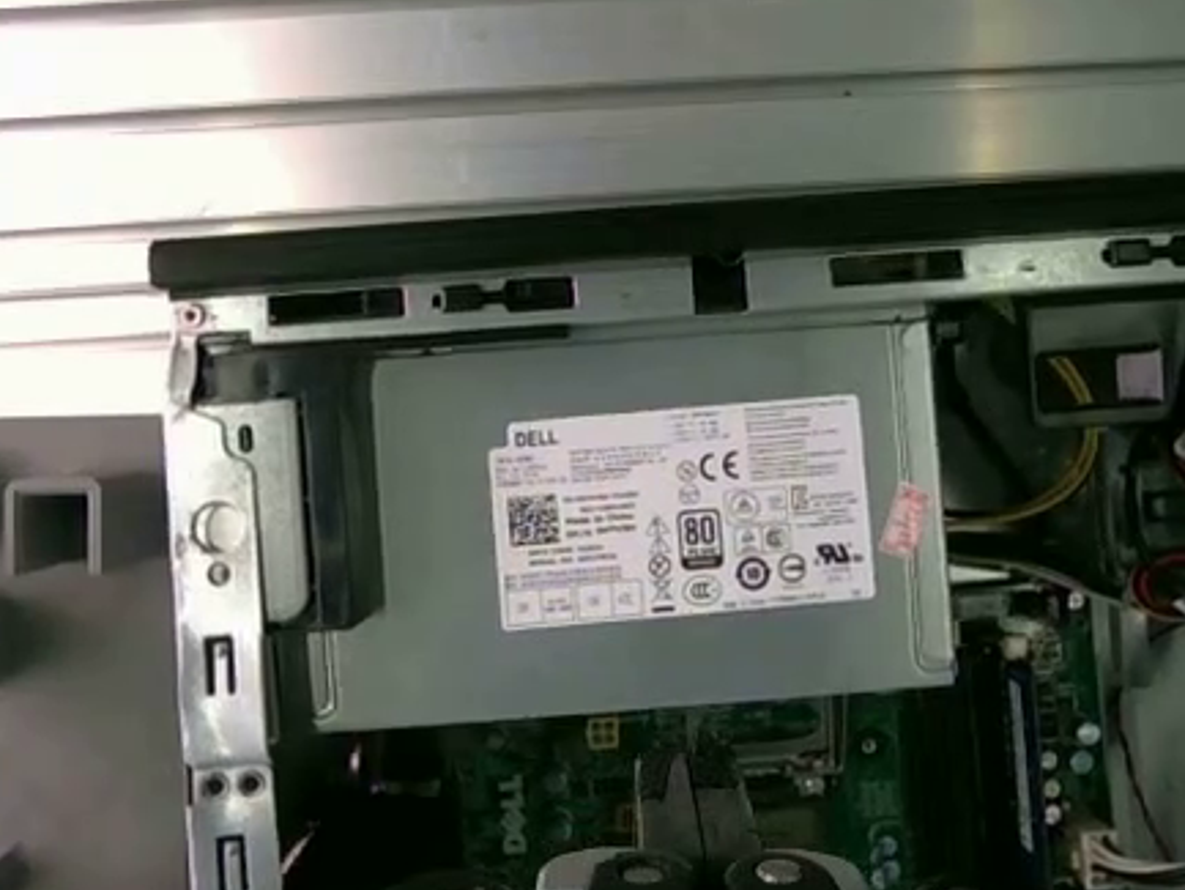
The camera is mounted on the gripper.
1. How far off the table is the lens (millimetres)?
The camera is at 379 mm.
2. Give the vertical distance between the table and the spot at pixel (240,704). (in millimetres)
Its height is 168 mm.
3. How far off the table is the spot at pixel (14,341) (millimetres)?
It's 0 mm up.
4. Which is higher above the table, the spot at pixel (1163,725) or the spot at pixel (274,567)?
It's the spot at pixel (274,567).
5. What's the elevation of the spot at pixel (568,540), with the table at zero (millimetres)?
It's 154 mm up.
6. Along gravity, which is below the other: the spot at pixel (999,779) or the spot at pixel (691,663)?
The spot at pixel (999,779) is lower.
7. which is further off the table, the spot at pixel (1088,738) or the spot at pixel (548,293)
The spot at pixel (548,293) is higher.
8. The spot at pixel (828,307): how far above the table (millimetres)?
It's 163 mm up.
